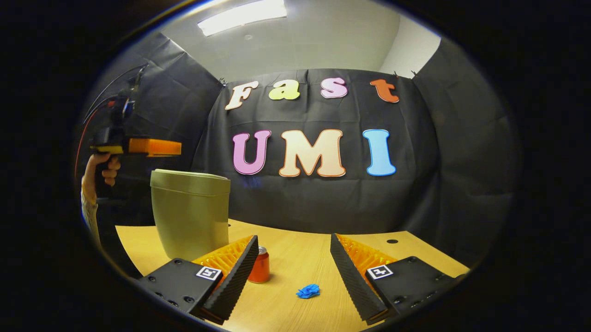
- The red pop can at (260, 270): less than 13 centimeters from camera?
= no
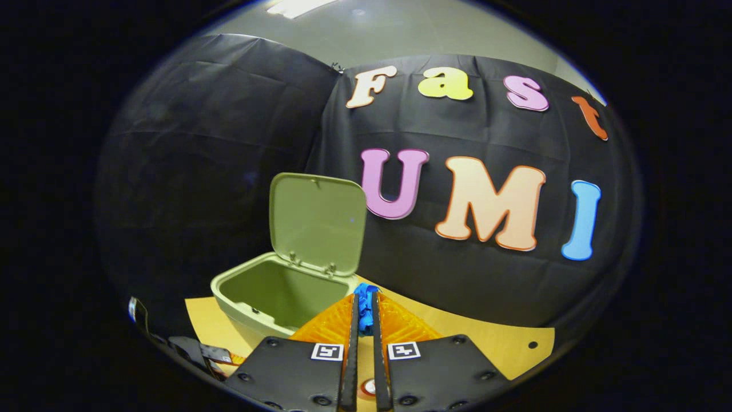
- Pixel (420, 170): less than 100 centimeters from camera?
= yes
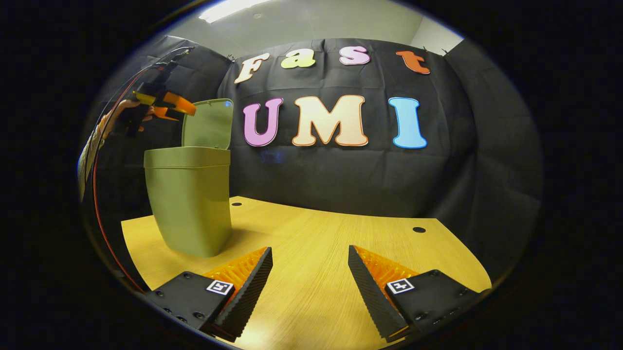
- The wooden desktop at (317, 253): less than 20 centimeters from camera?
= no
